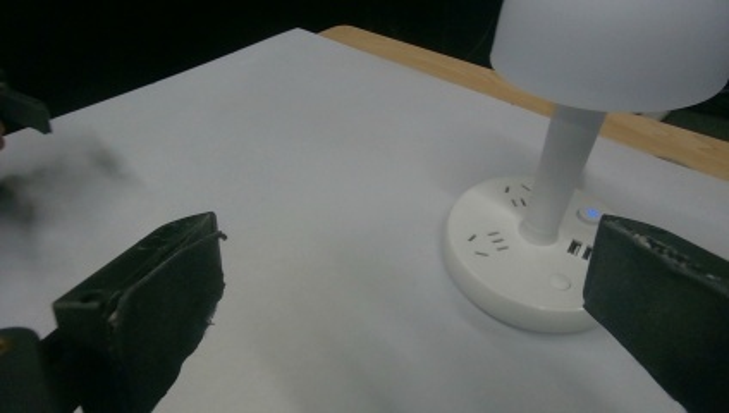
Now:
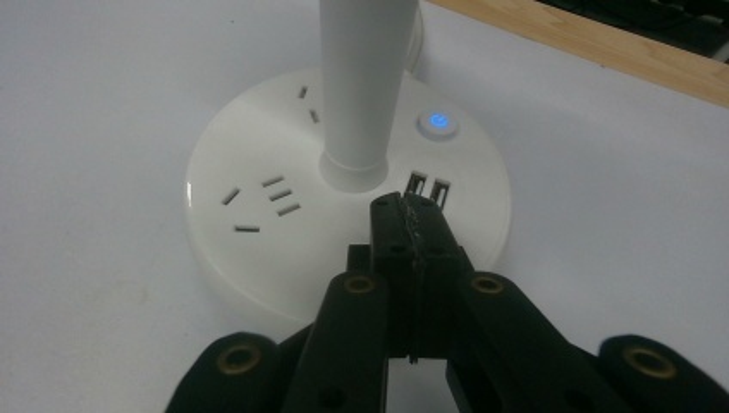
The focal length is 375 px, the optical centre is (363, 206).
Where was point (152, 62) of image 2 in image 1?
[408, 162]
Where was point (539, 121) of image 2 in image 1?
[673, 223]
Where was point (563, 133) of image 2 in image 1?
[694, 233]
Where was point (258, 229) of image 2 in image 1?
[488, 255]
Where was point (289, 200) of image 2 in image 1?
[503, 244]
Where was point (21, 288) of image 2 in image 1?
[359, 268]
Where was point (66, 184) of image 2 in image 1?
[372, 223]
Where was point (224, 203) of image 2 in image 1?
[469, 240]
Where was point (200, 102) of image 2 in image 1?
[436, 187]
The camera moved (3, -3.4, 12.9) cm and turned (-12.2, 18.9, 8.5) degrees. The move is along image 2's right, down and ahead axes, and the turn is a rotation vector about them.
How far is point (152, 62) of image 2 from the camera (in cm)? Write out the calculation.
In image 1: (408, 162)
Lens distortion: small
With the camera's turn undone = (408, 162) rotated by (12.2, -18.9, -8.5) degrees = (268, 78)
Shift in x = 268 - 152 = 116 px
Pixels from centre = 268 - 363 = -95 px
Depth = (focal length · move right - pixels from centre · move ahead) / shift = (375 · 3 - (-95) · 12.9) / 116 = (1125 - (-1225.5)) / 116 = 2350.5 / 116 = 20.3 cm
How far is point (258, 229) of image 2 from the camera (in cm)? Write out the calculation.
In image 1: (488, 255)
Lens distortion: small
With the camera's turn undone = (488, 255) rotated by (12.2, -18.9, -8.5) degrees = (360, 165)
Shift in x = 360 - 258 = 102 px
Pixels from centre = 360 - 363 = -3 px
Depth = (focal length · move right - pixels from centre · move ahead) / shift = (375 · 3 - (-3) · 12.9) / 102 = (1125 - (-38.7)) / 102 = 1163.7 / 102 = 11.4 cm
